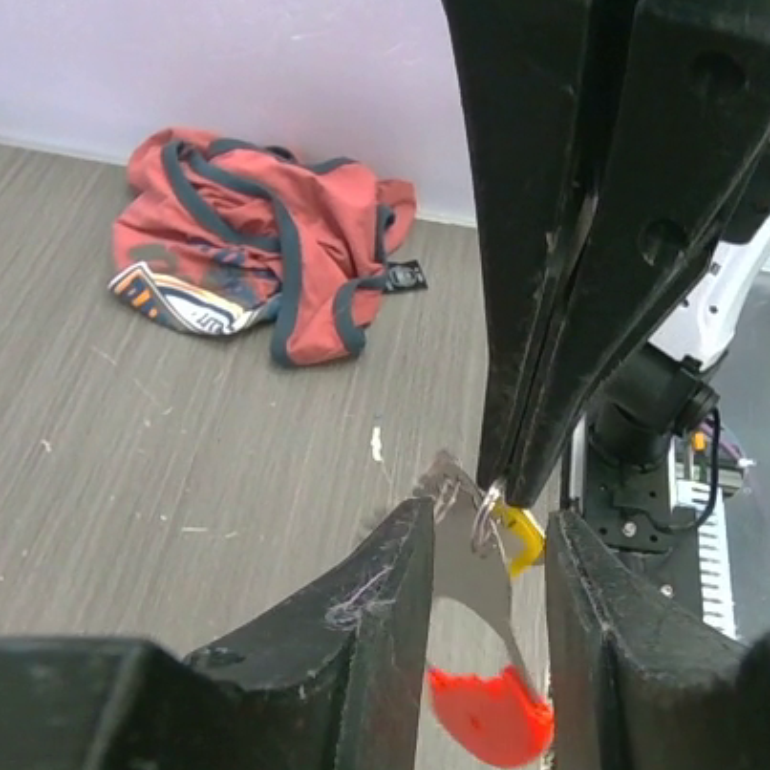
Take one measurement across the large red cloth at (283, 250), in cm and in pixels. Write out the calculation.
Real size ≈ 23.3 cm
Opposite edges: (132, 201), (384, 284)
Size in pixels = √((384 - 132)² + (284 - 201)²) = 265 px
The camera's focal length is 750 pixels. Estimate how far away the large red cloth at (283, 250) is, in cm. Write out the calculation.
Distance = focal length × real size / size in pixels = 750 × 23.3 / 265 = 65.9 cm
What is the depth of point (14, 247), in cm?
66.8
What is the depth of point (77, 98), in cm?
75.4
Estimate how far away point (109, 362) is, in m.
0.612
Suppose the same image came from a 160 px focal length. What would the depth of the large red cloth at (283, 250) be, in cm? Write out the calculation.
Distance = focal length × real size / size in pixels = 160 × 23.3 / 265 = 14.1 cm
